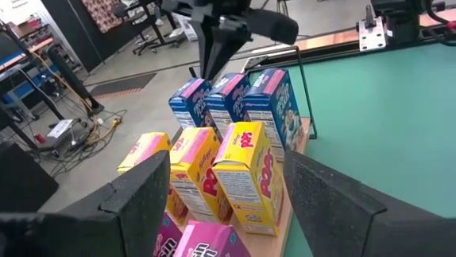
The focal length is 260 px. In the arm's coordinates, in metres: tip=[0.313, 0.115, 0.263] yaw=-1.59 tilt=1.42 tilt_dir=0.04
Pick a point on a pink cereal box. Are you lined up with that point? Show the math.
Pink cereal box: at (210, 240)
Going straight down, the gripper lands: below the image
Gap right in the image ≈ -0.047 m
Gap up in the image ≈ 0.037 m
Image right, in the arm's axes = (cos(yaw), sin(yaw)) = (cos(-1.59), sin(-1.59)) = (-0.019, -1.000)
Image up, in the arm's axes = (-sin(yaw), cos(yaw)) = (1.000, -0.019)
Move = gap right × image right + gap up × image up = -0.047 × (-0.019, -1.000) + 0.037 × (1.000, -0.019) = (0.038, 0.046) m
New position = tip + move = (0.313, 0.115) + (0.038, 0.046) = (0.351, 0.161) m
Distance to move = √(0.038² + 0.046²) = 0.060 m
Lined up (within 0.02 m)? 0.060 ≥ 0.02, so no
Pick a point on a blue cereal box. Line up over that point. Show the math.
Blue cereal box: at (271, 108)
Going straight down, the gripper lands: below the image
Gap right in the image ≈ 0.038 m
Gap up in the image ≈ 0.207 m
Image right, in the arm's axes = (cos(yaw), sin(yaw)) = (cos(-1.59), sin(-1.59)) = (-0.019, -1.000)
Image up, in the arm's axes = (-sin(yaw), cos(yaw)) = (1.000, -0.019)
Move = gap right × image right + gap up × image up = 0.038 × (-0.019, -1.000) + 0.207 × (1.000, -0.019) = (0.206, -0.042) m
New position = tip + move = (0.313, 0.115) + (0.206, -0.042) = (0.519, 0.073) m
Distance to move = √(0.206² + (-0.042)²) = 0.210 m
Lined up before the move (within 0.02 m)? 0.210 ≥ 0.02, so no
